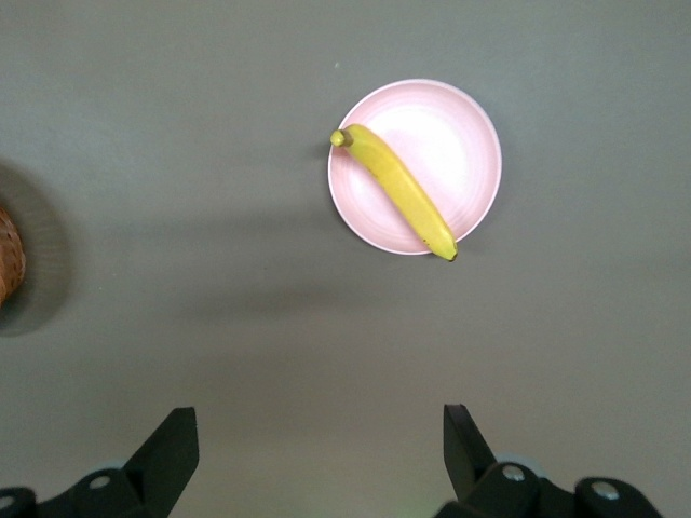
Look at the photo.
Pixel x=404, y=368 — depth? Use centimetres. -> 56.5 cm
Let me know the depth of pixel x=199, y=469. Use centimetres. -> 62.6 cm
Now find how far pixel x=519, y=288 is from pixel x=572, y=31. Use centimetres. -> 29.9 cm
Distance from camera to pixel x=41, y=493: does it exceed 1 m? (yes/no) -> no
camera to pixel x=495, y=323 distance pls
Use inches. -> 21.3 in
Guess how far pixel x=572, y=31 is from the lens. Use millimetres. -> 458 mm
